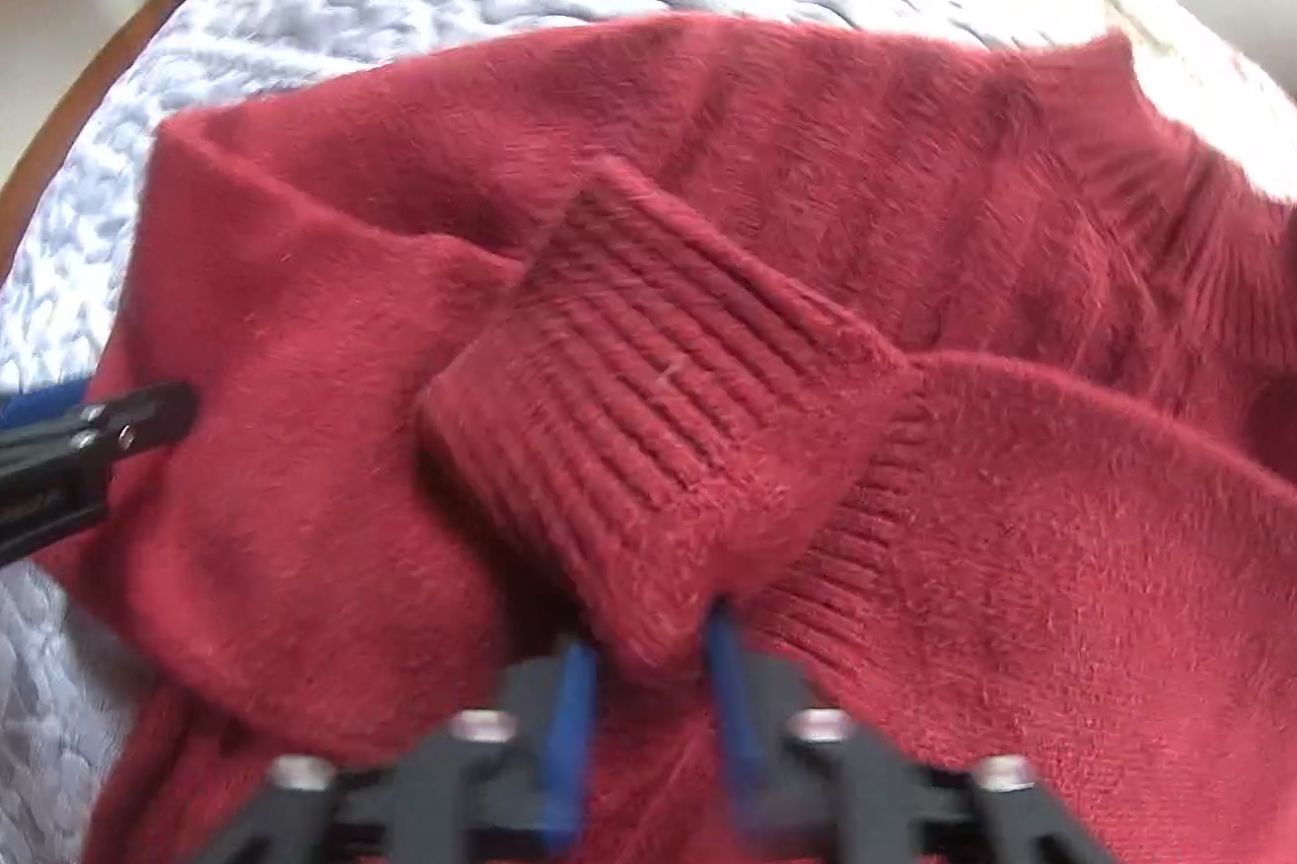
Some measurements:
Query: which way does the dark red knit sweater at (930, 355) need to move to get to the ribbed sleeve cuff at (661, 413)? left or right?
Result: Left.
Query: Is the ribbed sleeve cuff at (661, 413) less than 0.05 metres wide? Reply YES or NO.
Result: NO.
